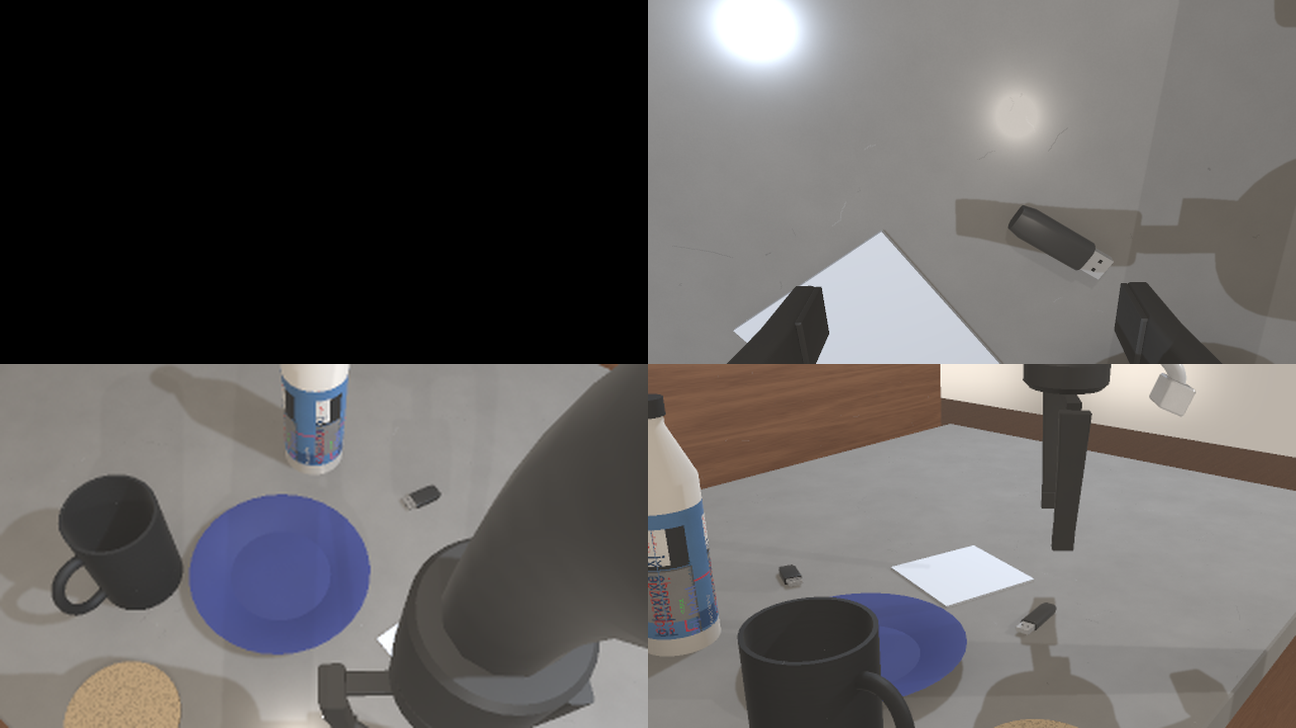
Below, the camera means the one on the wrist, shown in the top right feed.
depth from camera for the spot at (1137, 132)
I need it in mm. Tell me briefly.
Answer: About 181 millimeters from the camera.
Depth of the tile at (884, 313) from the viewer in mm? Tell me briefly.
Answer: 216 millimeters from the camera.
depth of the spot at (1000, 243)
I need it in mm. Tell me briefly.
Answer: Approximately 202 millimeters.
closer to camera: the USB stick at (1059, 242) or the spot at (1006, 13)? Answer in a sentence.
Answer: The spot at (1006, 13) is the nearer one.
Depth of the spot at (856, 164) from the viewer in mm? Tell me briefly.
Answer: About 188 millimeters.
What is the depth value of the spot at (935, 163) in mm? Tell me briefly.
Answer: Looks like 188 millimeters.
